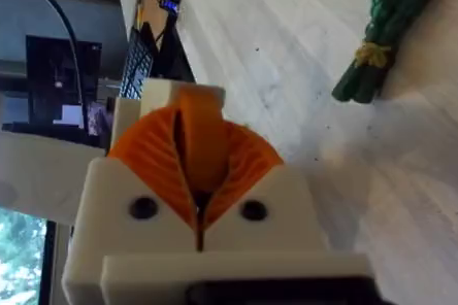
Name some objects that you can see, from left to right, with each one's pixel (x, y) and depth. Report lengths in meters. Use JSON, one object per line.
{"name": "black monitor", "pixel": [51, 74], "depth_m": 2.026}
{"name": "black keyboard", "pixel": [139, 59], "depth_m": 0.907}

